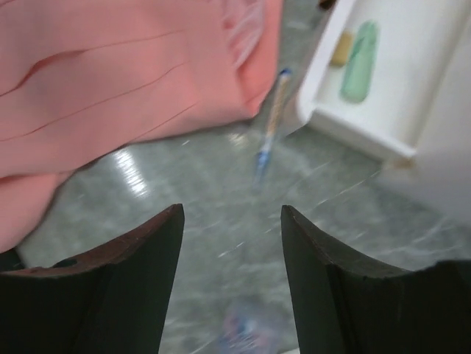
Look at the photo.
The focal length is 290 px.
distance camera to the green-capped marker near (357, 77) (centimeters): 32
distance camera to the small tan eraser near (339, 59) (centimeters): 31
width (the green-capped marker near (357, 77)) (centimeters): 3
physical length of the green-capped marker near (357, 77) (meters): 0.10
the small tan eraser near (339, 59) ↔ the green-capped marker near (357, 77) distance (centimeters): 3
